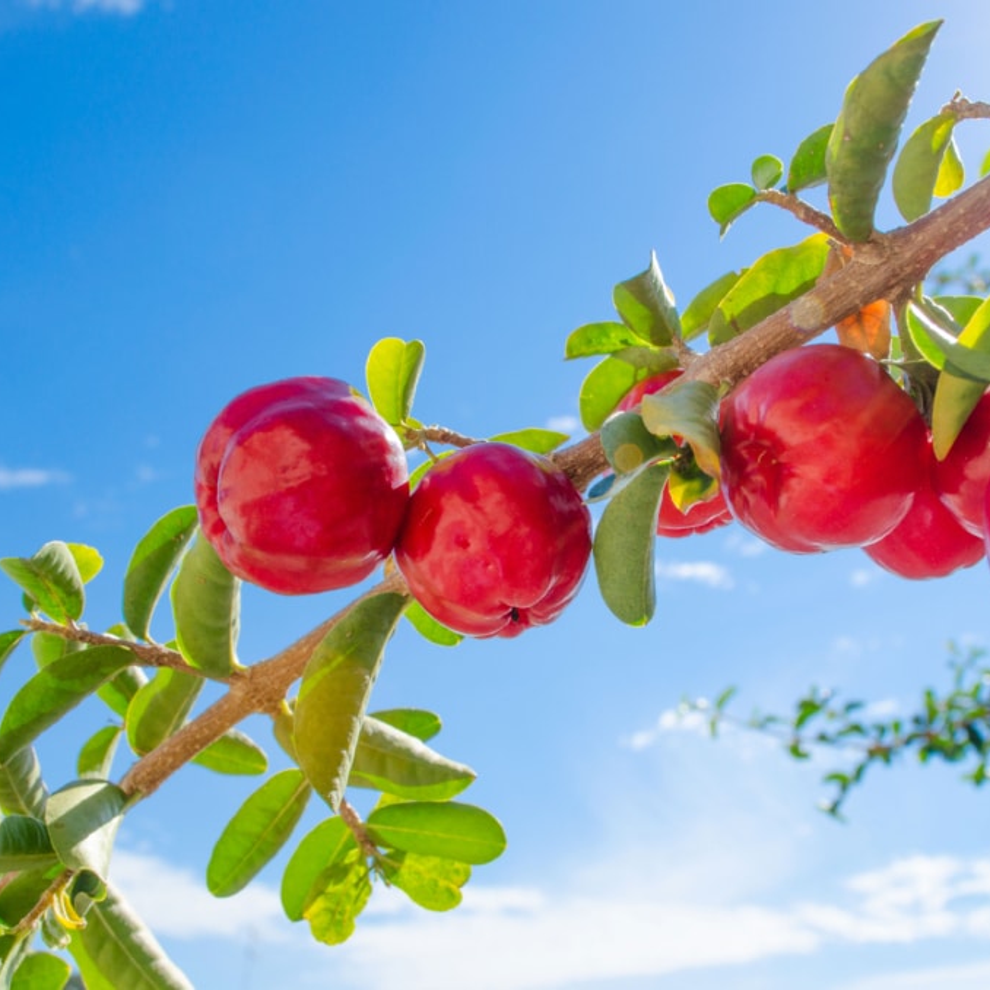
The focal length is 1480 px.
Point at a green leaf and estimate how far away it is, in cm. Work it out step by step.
Location: (342, 692)
Opposite edges: (313, 789), (373, 596)
Apparent size = sqrt((373 - 313)^2 + (789 - 596)^2) = 202 px
Real size: about 2.2 cm
Distance from the camera = focal length * real size / apparent size = 1480 * 2.2 / 202 = 16.1 cm
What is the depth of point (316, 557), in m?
0.160
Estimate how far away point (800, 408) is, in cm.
14.8
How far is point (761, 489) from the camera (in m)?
0.153
